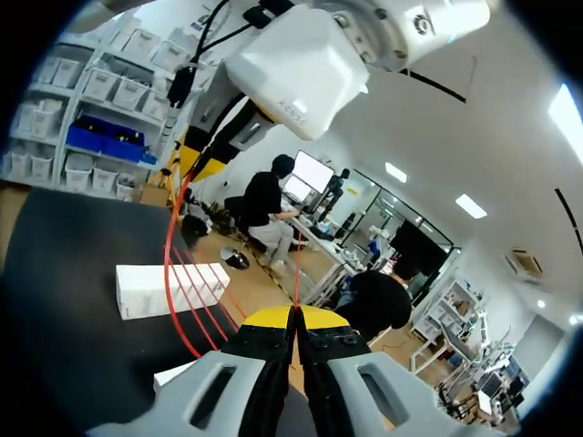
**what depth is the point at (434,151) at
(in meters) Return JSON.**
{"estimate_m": 2.100}

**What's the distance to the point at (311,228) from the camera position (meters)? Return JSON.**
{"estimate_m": 2.014}

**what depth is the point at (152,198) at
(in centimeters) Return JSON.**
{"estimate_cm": 122.4}

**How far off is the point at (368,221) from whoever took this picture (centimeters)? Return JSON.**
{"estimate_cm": 539.4}

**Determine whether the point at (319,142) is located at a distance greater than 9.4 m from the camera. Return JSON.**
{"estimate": false}

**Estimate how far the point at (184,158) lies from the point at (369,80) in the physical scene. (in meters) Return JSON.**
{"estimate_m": 2.488}

